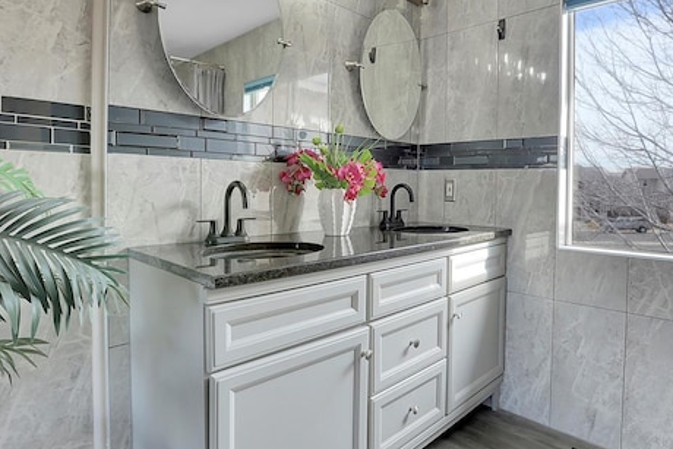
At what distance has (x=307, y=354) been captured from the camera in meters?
1.32

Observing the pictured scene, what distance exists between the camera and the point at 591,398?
6.27 feet

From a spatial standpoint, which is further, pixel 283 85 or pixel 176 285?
pixel 283 85

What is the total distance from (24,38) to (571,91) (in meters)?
2.12

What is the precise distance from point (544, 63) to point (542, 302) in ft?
3.75

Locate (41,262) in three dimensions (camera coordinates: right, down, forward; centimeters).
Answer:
(-55, 7, 88)

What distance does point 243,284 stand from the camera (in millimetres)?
1154

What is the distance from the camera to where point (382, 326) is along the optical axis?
1.53 metres

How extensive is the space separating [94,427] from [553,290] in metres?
1.89

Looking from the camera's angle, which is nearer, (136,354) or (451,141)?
(136,354)

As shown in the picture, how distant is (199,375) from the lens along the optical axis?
1155mm

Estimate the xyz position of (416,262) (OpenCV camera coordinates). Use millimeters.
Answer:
(306, 141, 1641)

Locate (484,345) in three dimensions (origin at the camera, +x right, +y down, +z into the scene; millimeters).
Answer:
(710, 572, 2057)

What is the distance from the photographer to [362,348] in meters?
1.47

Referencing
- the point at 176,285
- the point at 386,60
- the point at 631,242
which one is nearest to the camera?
the point at 176,285

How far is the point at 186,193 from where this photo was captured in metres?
1.61

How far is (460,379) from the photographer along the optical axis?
6.32 ft

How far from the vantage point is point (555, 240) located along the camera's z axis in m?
1.98

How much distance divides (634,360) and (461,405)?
29.7 inches

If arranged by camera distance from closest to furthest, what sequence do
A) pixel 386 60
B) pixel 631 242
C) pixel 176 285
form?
pixel 176 285, pixel 631 242, pixel 386 60

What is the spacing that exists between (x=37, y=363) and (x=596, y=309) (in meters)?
2.09

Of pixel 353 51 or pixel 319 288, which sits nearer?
pixel 319 288

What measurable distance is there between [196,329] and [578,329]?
1.67 meters
